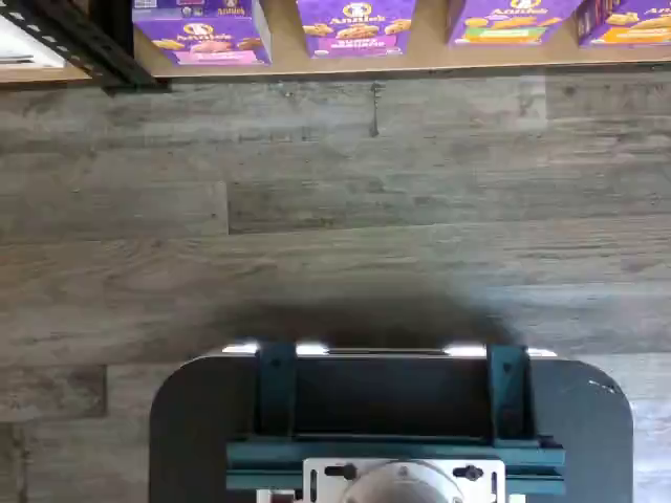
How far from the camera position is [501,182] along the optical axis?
3.238 feet

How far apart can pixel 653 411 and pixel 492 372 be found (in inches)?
19.07

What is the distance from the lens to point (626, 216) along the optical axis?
982mm

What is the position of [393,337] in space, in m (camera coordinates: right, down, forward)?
(0.077, 0.117, 0.986)

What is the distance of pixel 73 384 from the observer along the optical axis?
1.000m

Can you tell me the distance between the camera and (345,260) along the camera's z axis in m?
0.990

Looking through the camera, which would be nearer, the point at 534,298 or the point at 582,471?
the point at 582,471

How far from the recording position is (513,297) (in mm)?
981

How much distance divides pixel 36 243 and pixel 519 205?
29.97 inches

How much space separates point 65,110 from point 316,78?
399 millimetres

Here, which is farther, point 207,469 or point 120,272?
point 120,272

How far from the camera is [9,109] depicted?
1008mm

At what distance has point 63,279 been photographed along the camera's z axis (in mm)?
1003

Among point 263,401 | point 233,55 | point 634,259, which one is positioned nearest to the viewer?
point 263,401

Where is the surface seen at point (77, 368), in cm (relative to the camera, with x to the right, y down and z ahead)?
(-42.1, 16.6, 100.0)

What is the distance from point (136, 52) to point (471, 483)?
2.440ft

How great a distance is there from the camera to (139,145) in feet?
3.286

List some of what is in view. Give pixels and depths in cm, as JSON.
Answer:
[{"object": "purple box", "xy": [199, 30], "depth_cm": 76.5}]
